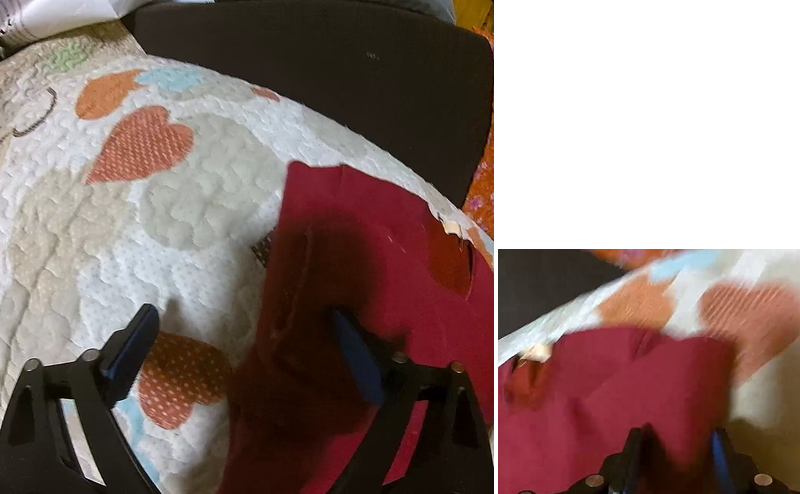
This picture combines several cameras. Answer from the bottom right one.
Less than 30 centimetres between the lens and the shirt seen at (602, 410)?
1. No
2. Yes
2
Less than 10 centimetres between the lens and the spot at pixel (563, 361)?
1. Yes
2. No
2
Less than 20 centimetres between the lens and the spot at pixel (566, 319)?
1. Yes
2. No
2
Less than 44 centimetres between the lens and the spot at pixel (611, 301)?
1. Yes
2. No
1
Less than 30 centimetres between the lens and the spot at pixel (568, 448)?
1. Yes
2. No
1
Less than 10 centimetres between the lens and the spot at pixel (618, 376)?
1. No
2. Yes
1
